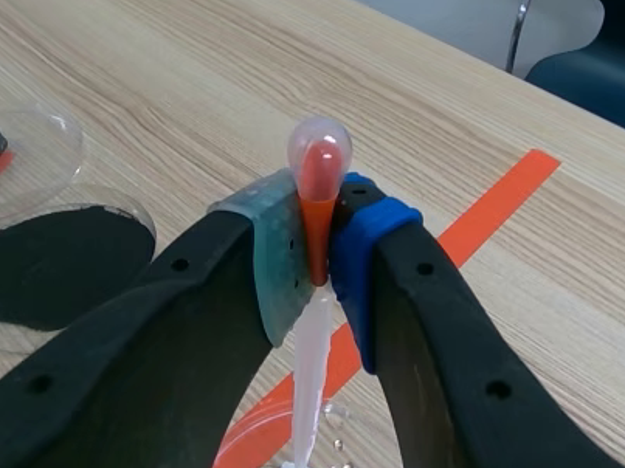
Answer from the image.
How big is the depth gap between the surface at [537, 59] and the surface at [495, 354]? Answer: Around 99.0 cm, I think.
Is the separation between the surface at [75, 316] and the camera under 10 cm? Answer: No.
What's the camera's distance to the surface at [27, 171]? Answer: About 34.4 cm.
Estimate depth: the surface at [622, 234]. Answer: Estimated at 32.0 cm.
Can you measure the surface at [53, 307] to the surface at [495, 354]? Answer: That's roughly 25.1 cm.
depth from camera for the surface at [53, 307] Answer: It's about 28.2 cm away.
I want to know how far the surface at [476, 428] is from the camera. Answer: Depth: 6.1 cm.
